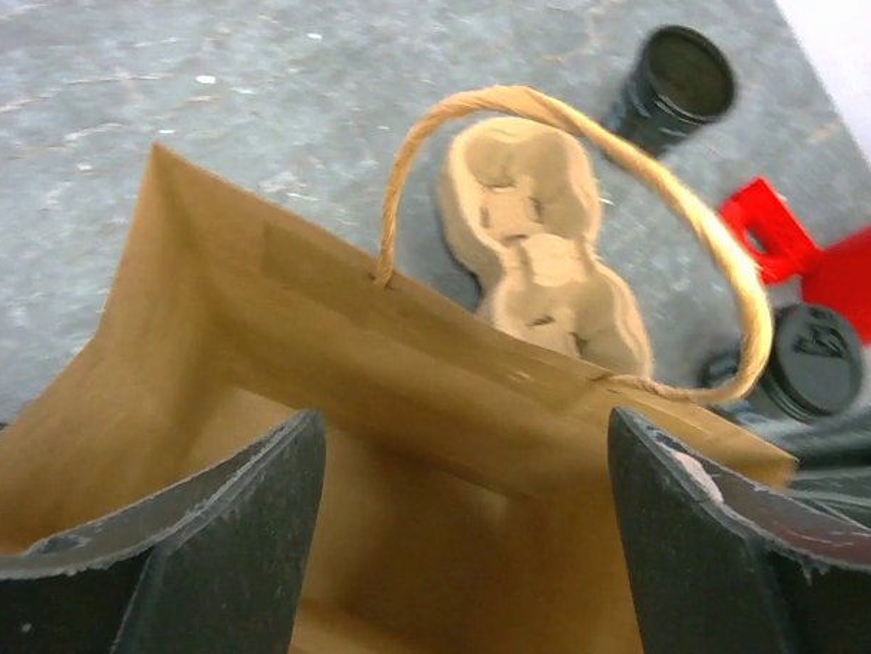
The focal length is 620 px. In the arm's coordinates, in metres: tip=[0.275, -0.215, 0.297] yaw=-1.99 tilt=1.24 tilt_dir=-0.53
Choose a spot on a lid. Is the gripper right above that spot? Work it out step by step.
Lid: pixel (813, 372)
Where the gripper would land: (344, 510)
Error right in the picture ≈ 0.309 m
Error up in the picture ≈ 0.092 m
Picture right, in the arm's axes = (cos(yaw), sin(yaw)) = (cos(-1.99), sin(-1.99)) = (-0.407, -0.913)
Picture up, in the arm's axes = (-sin(yaw), cos(yaw)) = (0.913, -0.407)
Move = error right × picture right + error up × picture up = 0.309 × (-0.407, -0.913) + 0.092 × (0.913, -0.407) = (-0.042, -0.320) m
New position = tip + move = (0.275, -0.215) + (-0.042, -0.320) = (0.233, -0.535) m
Distance to move = √((-0.042)² + (-0.320)²) = 0.323 m
Lined up (within 0.02 m)? 0.323 ≥ 0.02, so no
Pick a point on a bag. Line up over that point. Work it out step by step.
Bag: pixel (468, 587)
Where the gripper would land: (344, 510)
Error right in the picture ≈ 0.079 m
Error up in the picture ≈ -0.046 m
Picture right, in the arm's axes = (cos(yaw), sin(yaw)) = (cos(-1.99), sin(-1.99)) = (-0.407, -0.913)
Picture up, in the arm's axes = (-sin(yaw), cos(yaw)) = (0.913, -0.407)
Move = error right × picture right + error up × picture up = 0.079 × (-0.407, -0.913) + (-0.046) × (0.913, -0.407) = (-0.074, -0.053) m
New position = tip + move = (0.275, -0.215) + (-0.074, -0.053) = (0.201, -0.268) m
Distance to move = √((-0.074)² + (-0.053)²) = 0.091 m
Lined up before moving (within 0.02 m)? 0.091 ≥ 0.02, so no
